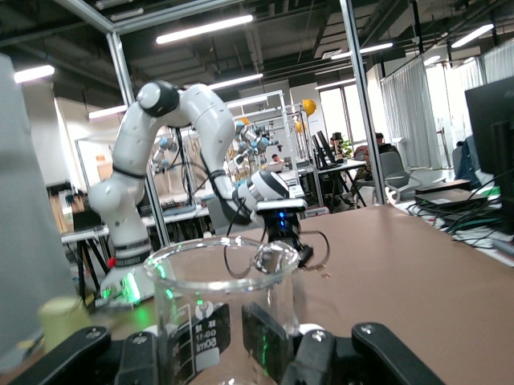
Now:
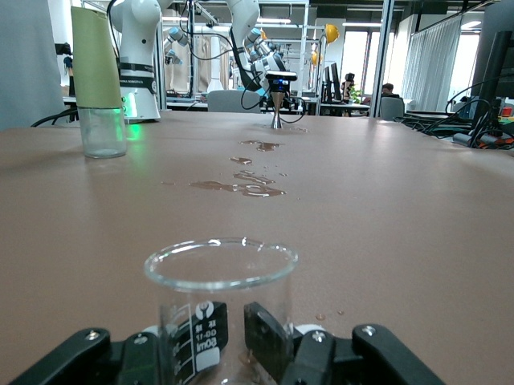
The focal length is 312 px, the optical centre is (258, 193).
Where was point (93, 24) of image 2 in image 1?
[66, 326]
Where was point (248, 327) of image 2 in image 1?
moved
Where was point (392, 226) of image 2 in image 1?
out of view
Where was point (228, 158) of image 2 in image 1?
out of view
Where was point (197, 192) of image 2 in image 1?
out of view
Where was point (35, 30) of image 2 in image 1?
[30, 202]
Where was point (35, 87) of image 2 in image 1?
[36, 257]
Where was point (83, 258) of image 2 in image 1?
out of view
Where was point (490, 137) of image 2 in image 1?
out of view
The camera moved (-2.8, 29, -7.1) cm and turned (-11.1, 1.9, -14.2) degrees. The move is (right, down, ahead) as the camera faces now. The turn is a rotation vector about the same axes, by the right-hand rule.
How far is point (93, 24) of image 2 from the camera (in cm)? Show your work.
In image 1: (66, 326)
Lens distortion: small
Corrected for the turn = (66, 326) rotated by (11.1, -1.9, 14.2) degrees = (42, 212)
Shift in y = 212 - 24 = 188 px
Pixels from centre = 212 - 193 = 19 px
Depth = (focal length * move down - pixels from centre * move ahead) / shift = (312 * 29 - 19 * (-7.1)) / 188 = (9048 - (-134.9)) / 188 = 9182.9 / 188 = 48.8 cm
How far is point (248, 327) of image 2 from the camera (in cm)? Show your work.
In image 1: it moved, so can't triangulate
Depth ~ 15.0 cm
